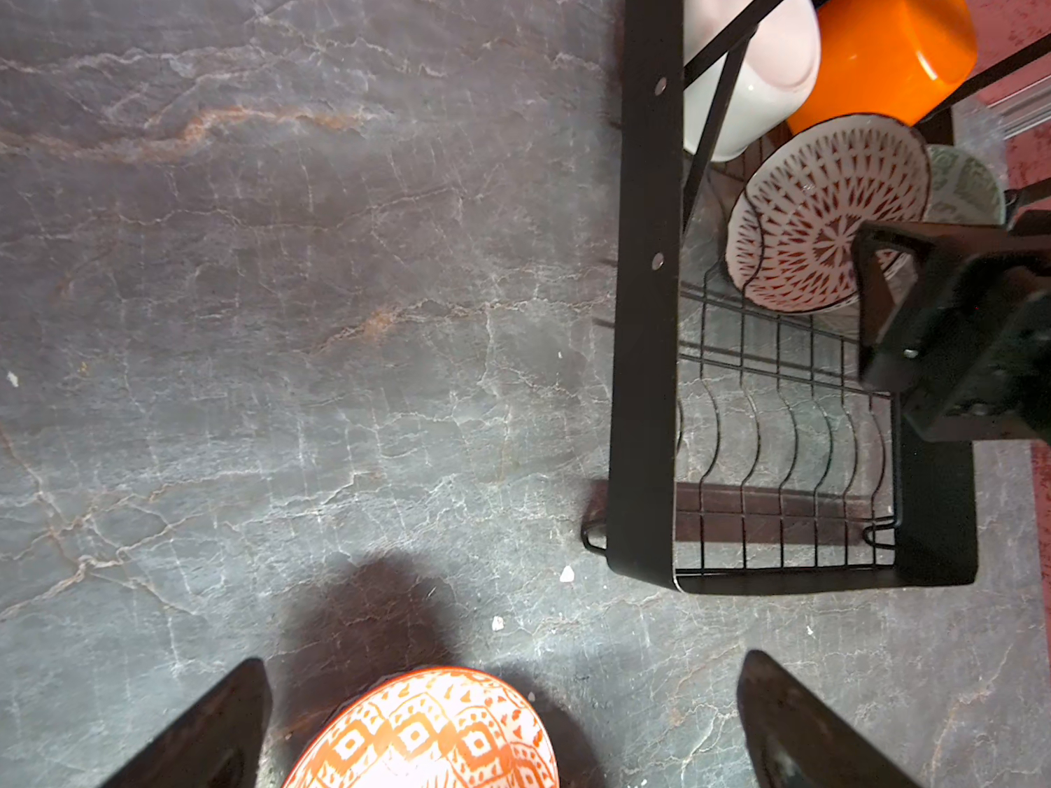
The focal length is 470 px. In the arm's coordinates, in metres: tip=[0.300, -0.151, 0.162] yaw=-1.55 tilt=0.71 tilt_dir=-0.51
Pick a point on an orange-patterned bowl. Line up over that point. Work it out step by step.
Orange-patterned bowl: at (432, 759)
Where the gripper would land: (373, 563)
Offset right in the image ≈ 0.031 m
Offset up in the image ≈ -0.089 m
Image right, in the arm's axes = (cos(yaw), sin(yaw)) = (cos(-1.55), sin(-1.55)) = (0.021, -1.000)
Image up, in the arm's axes = (-sin(yaw), cos(yaw)) = (1.000, 0.021)
Move = offset right × image right + offset up × image up = 0.031 × (0.021, -1.000) + (-0.089) × (1.000, 0.021) = (-0.088, -0.033) m
New position = tip + move = (0.300, -0.151) + (-0.088, -0.033) = (0.212, -0.184) m
Distance to move = √((-0.088)² + (-0.033)²) = 0.094 m
Lined up before the move (within 0.02 m)? 0.094 ≥ 0.02, so no
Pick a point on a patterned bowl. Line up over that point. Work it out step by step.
Patterned bowl: at (847, 173)
Where the gripper would land: (373, 563)
Offset right in the image ≈ 0.278 m
Offset up in the image ≈ 0.218 m
Image right, in the arm's axes = (cos(yaw), sin(yaw)) = (cos(-1.55), sin(-1.55)) = (0.021, -1.000)
Image up, in the arm's axes = (-sin(yaw), cos(yaw)) = (1.000, 0.021)
Move = offset right × image right + offset up × image up = 0.278 × (0.021, -1.000) + 0.218 × (1.000, 0.021) = (0.224, -0.273) m
New position = tip + move = (0.300, -0.151) + (0.224, -0.273) = (0.524, -0.424) m
Distance to move = √(0.224² + (-0.273)²) = 0.353 m
Lined up before the move (within 0.02 m)? 0.353 ≥ 0.02, so no
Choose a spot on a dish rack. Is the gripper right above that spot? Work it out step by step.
Dish rack: at (777, 488)
Where the gripper would land: (373, 563)
Offset right in the image ≈ 0.295 m
Offset up in the image ≈ 0.031 m
Image right, in the arm's axes = (cos(yaw), sin(yaw)) = (cos(-1.55), sin(-1.55)) = (0.021, -1.000)
Image up, in the arm's axes = (-sin(yaw), cos(yaw)) = (1.000, 0.021)
Move = offset right × image right + offset up × image up = 0.295 × (0.021, -1.000) + 0.031 × (1.000, 0.021) = (0.037, -0.294) m
New position = tip + move = (0.300, -0.151) + (0.037, -0.294) = (0.337, -0.445) m
Distance to move = √(0.037² + (-0.294)²) = 0.296 m
Lined up (within 0.02 m)? 0.296 ≥ 0.02, so no
